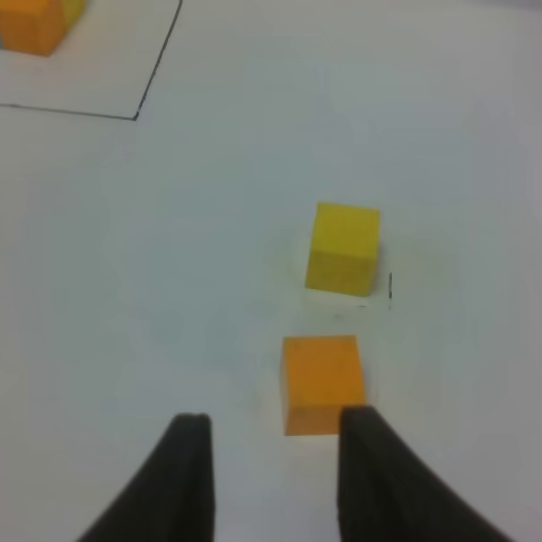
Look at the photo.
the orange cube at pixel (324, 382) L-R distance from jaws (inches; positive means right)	1.8
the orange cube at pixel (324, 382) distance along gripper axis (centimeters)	21.0
